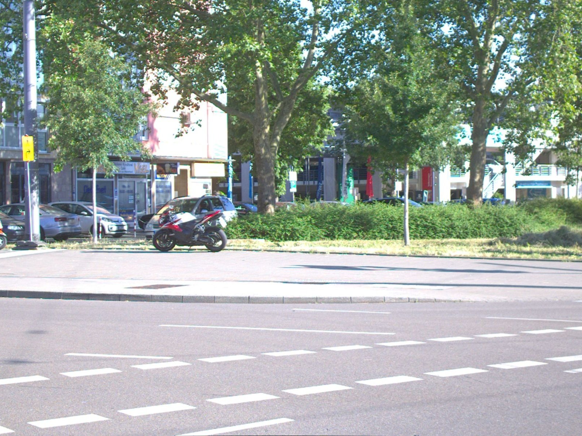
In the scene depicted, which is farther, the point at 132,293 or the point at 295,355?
the point at 132,293

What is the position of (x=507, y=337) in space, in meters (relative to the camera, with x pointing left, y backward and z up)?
(-2.22, -12.81, -1.22)

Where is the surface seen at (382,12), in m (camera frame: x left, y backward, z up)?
(-3.14, -42.86, 7.04)

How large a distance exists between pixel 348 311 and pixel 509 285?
576cm

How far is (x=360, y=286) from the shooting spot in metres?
20.5

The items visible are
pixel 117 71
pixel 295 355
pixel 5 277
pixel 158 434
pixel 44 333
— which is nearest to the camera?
pixel 158 434

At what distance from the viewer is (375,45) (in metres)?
49.8

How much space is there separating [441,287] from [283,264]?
596 cm

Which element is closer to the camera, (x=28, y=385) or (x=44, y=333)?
(x=28, y=385)

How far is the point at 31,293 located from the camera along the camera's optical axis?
19662mm

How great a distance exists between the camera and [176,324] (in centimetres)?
1443

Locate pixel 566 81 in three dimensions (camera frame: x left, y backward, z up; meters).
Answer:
(-8.87, -40.26, 4.38)

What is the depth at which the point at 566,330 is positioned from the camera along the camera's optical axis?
13428 mm

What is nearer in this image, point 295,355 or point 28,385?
point 28,385

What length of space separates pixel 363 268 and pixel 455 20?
24780mm

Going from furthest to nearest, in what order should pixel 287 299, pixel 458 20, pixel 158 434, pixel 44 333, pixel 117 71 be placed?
pixel 458 20 > pixel 117 71 > pixel 287 299 > pixel 44 333 > pixel 158 434

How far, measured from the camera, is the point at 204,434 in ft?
25.8

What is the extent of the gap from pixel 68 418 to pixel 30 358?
116 inches

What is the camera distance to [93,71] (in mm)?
35059

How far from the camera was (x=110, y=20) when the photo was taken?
4119 centimetres

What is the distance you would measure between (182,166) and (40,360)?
52.2 meters

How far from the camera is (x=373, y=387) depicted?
9.61 m

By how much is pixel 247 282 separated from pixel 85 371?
430 inches
